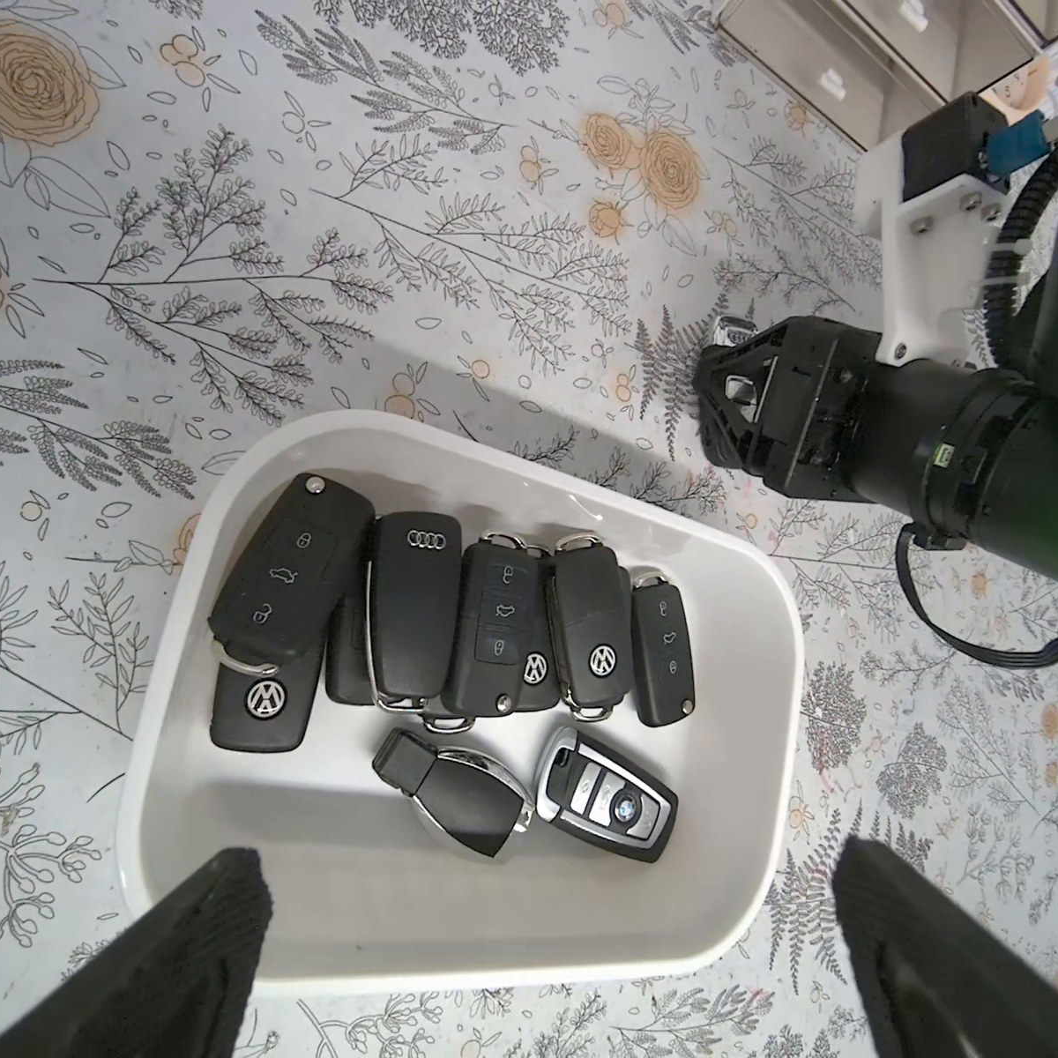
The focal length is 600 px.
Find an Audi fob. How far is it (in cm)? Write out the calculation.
Position in the image: (418, 606)
Opposite edges: (367, 604), (459, 607)
Span in pixels = sqrt((459 - 367)^2 + (607 - 604)^2) = 92 px
True span: about 3.4 cm
Depth = focal length * true span / span in pixels = 600 * 3.4 / 92 = 22.2 cm
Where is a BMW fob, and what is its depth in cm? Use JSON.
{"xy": [609, 808], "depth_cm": 27.8}
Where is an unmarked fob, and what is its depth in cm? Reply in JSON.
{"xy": [455, 797], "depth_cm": 24.8}
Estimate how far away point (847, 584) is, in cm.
38.3
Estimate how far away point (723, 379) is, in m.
0.307
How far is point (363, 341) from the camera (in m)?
0.253
